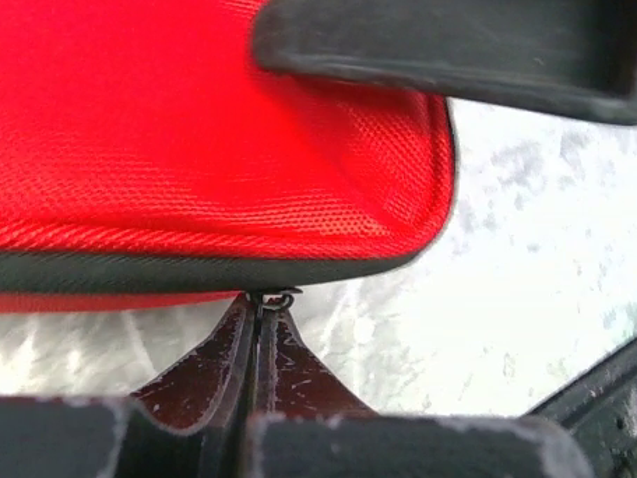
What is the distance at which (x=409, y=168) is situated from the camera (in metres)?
0.142

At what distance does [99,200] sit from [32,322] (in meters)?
0.092

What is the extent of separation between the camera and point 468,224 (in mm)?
283

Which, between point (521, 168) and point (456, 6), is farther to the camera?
point (521, 168)

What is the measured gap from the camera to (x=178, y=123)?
0.115 metres

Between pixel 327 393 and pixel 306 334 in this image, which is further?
pixel 306 334

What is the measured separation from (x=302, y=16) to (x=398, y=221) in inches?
2.10

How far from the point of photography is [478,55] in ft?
0.346

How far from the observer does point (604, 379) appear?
12.43 inches

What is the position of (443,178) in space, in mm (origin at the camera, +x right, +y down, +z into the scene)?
(33, -16, 146)

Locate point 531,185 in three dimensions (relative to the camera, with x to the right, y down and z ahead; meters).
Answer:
(0.120, -0.030, 0.316)

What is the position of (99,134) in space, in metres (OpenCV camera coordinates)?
(-0.043, -0.021, 0.106)

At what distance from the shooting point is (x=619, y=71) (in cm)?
9.4

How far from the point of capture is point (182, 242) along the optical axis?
4.17 inches

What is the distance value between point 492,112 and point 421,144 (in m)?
0.185

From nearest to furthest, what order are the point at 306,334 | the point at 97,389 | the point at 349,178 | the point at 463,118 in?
the point at 349,178
the point at 97,389
the point at 306,334
the point at 463,118

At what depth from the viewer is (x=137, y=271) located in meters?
0.104

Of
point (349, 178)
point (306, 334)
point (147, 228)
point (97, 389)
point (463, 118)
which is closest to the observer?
point (147, 228)

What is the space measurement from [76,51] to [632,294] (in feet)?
1.144

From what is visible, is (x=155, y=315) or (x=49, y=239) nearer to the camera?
(x=49, y=239)

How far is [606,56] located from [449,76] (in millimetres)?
27

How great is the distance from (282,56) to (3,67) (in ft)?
0.183

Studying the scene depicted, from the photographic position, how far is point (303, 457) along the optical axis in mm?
32
